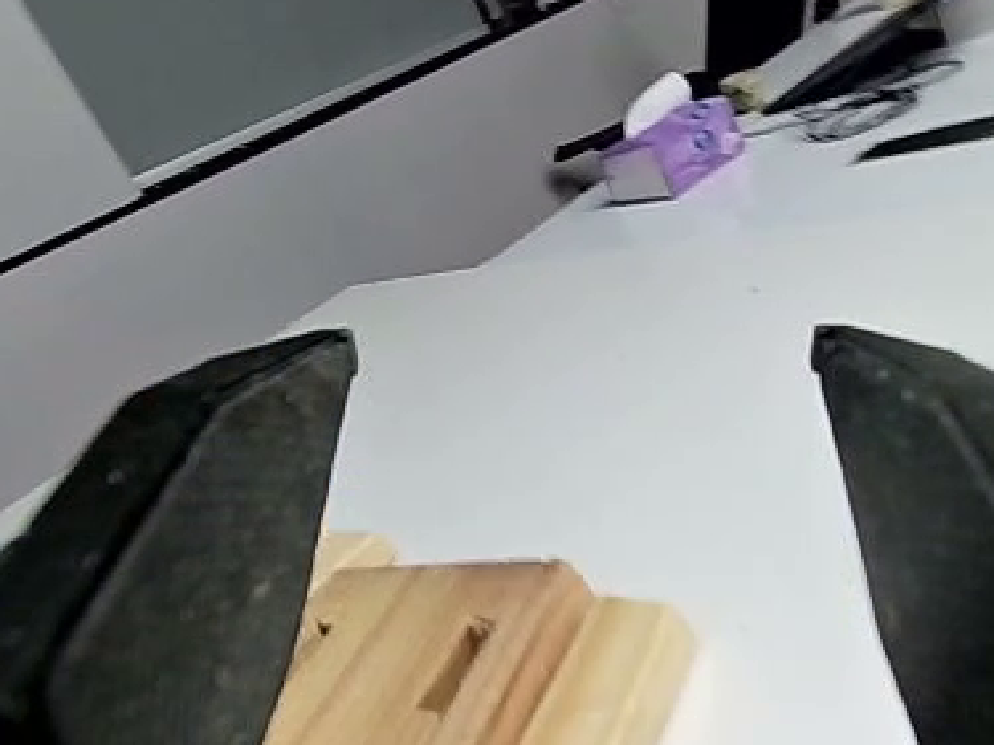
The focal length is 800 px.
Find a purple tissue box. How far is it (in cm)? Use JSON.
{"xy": [693, 139], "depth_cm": 77.2}
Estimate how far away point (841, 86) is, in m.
0.841
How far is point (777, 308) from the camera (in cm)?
47.1
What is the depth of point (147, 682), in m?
0.060
